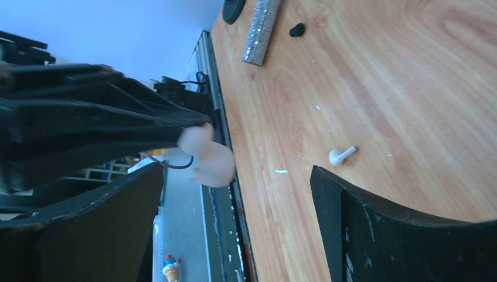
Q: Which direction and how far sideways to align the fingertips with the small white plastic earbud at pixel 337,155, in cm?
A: right: 10.4 cm
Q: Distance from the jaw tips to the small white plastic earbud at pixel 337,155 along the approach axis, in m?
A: approx. 0.078 m
